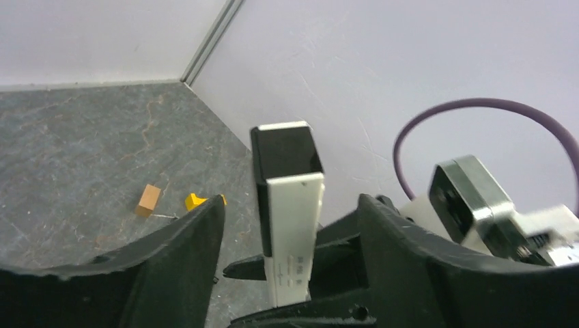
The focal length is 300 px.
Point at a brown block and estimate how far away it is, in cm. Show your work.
Location: (147, 203)
Opposite edges: (141, 215), (155, 186)
Apparent size = sqrt((155 - 141)**2 + (215 - 186)**2) = 32 px
Physical size ~ 5.3 cm
Depth = focal length * physical size / apparent size = 300 * 5.3 / 32 = 49.7 cm
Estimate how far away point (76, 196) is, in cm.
44.1
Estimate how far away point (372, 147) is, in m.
0.762
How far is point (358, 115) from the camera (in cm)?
75.2
